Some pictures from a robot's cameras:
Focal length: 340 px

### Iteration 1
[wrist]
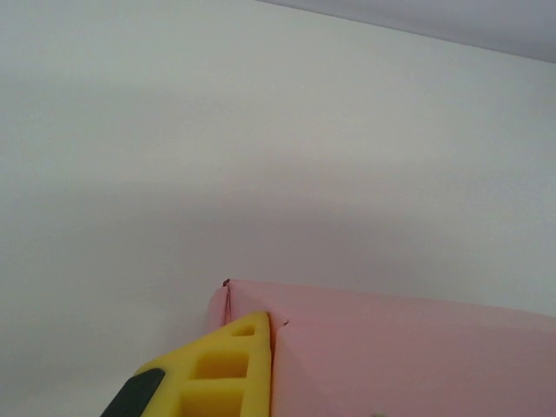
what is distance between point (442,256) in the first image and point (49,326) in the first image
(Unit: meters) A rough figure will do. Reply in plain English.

Straight-line distance, point (442,256) in the first image to point (49,326) in the first image: 0.28 m.

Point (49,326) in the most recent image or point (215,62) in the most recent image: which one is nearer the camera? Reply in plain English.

Looking at point (49,326) in the most recent image and point (215,62) in the most recent image, the camera sits closer to point (49,326) in the most recent image.


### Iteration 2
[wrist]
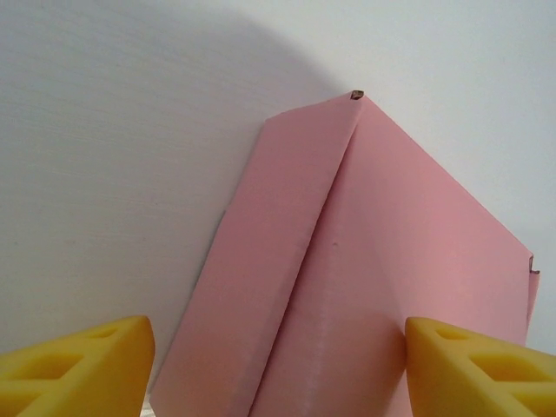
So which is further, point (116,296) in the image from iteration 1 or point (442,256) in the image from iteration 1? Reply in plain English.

When point (116,296) in the image from iteration 1 and point (442,256) in the image from iteration 1 are compared by camera distance, the farther is point (442,256) in the image from iteration 1.

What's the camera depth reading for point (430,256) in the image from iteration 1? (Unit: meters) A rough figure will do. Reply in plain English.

From where the picture was taken, point (430,256) in the image from iteration 1 is about 0.28 m away.

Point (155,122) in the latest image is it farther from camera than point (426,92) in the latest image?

No

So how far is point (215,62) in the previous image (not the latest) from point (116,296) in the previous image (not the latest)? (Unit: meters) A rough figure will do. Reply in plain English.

The direct distance between point (215,62) in the previous image (not the latest) and point (116,296) in the previous image (not the latest) works out to 0.22 m.

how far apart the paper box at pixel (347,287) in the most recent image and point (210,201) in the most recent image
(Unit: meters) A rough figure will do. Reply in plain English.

As the crow flies, the paper box at pixel (347,287) in the most recent image to point (210,201) in the most recent image is 0.05 m.

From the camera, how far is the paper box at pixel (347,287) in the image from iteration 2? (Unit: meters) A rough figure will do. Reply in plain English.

As far as I can tell, the paper box at pixel (347,287) in the image from iteration 2 is 0.09 m from the camera.

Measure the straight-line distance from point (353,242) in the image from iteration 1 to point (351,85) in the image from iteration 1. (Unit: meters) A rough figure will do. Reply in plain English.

The distance from point (353,242) in the image from iteration 1 to point (351,85) in the image from iteration 1 is 0.18 m.

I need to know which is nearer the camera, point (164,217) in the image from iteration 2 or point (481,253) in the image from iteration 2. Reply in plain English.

Weighing point (164,217) in the image from iteration 2 against point (481,253) in the image from iteration 2 for camera distance, the nearer is point (164,217) in the image from iteration 2.

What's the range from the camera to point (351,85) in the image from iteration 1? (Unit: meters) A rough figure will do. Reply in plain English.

The distance between the lens and point (351,85) in the image from iteration 1 is 0.35 m.

